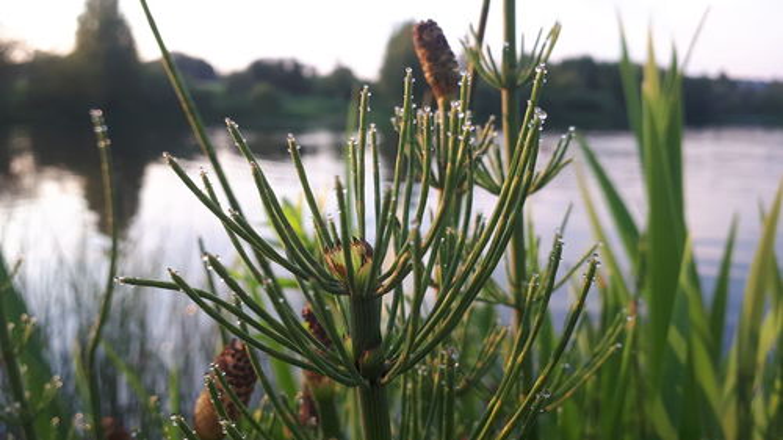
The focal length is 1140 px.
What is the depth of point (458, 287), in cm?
21.4
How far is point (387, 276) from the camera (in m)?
0.225
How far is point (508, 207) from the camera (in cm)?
20.9
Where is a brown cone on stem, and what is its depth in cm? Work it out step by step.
Location: (436, 60)
Endpoints: (423, 22), (448, 99)
Size in the image = √((448 - 423)² + (99 - 22)²) = 81 px
Physical size ≈ 2.1 cm
Distance from the camera = focal length · physical size / size in the image = 1140 · 2.1 / 81 = 29.6 cm
